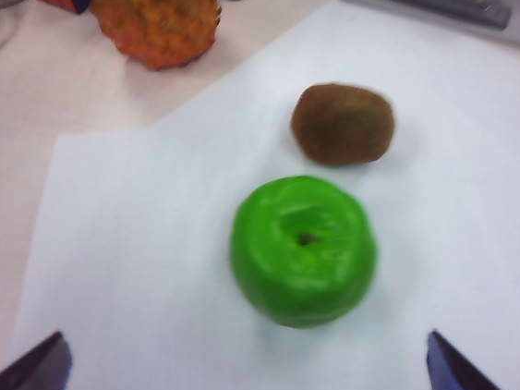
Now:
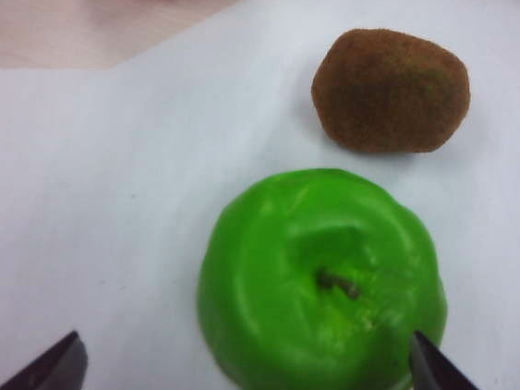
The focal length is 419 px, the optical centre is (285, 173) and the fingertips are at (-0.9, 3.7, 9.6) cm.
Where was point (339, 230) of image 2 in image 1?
[307, 209]
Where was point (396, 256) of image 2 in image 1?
[342, 220]
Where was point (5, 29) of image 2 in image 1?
[69, 105]
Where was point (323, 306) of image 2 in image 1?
[301, 250]
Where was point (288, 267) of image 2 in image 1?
[280, 232]
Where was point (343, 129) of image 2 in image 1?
[314, 151]
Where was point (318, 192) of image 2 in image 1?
[293, 189]
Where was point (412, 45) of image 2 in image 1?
[350, 93]
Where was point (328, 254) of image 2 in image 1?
[303, 224]
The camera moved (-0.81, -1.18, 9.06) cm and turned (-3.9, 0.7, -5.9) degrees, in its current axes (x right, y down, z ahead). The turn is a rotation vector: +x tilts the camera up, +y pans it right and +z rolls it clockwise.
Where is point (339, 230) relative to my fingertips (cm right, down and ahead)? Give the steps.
Same point in image 1: (307, 209)
Lens distortion: small
Without the rotation = (307, 209) rotated by (3.9, -0.7, 5.9) degrees = (299, 182)
Shift in y = 182 - 230 = -48 px
Pixels from centre = 182 - 173 = 9 px
Depth = (focal length × move down - pixels from centre × move ahead) / shift = (419 × (-1.18) - 9 × 9.06) / (-48) = (-494.42 - 81.54) / (-48) = -575.96 / (-48) = 12.0 cm
Right of the camera = (x - centre x) × depth / focal length = (339 - 285) × 12.0 / 419 = 1.5 cm
Down from the camera = (y - centre y) × depth / focal length = (230 - 173) × 12.0 / 419 = 1.6 cm
Offset = (right, down, depth) - fingertips = (1.5, 1.6, 12.0) - (-0.9, 3.7, 9.6) = (2.4, -2.1, 2.4) cm
Would the fingertips close on that exact spot? no
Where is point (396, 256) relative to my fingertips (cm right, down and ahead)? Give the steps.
Same point in image 1: (342, 220)
Lens distortion: small
Without the rotation = (342, 220) rotated by (3.9, -0.7, 5.9) degrees = (333, 197)
Shift in x = 333 - 396 = -63 px
Pixels from centre = 333 - 285 = 48 px
Depth = (focal length × move right - pixels from centre × move ahead) / shift = (419 × (-0.81) - 48 × 9.06) / (-63) = (-339.39 - 434.88) / (-63) = -774.27 / (-63) = 12.3 cm
Right of the camera = (x - centre x) × depth / focal length = (396 - 285) × 12.3 / 419 = 3.3 cm
Down from the camera = (y - centre y) × depth / focal length = (256 - 173) × 12.3 / 419 = 2.4 cm
Offset = (right, down, depth) - fingertips = (3.3, 2.4, 12.3) - (-0.9, 3.7, 9.6) = (4.2, -1.3, 2.7) cm
Would the fingertips close on that exact spot? no
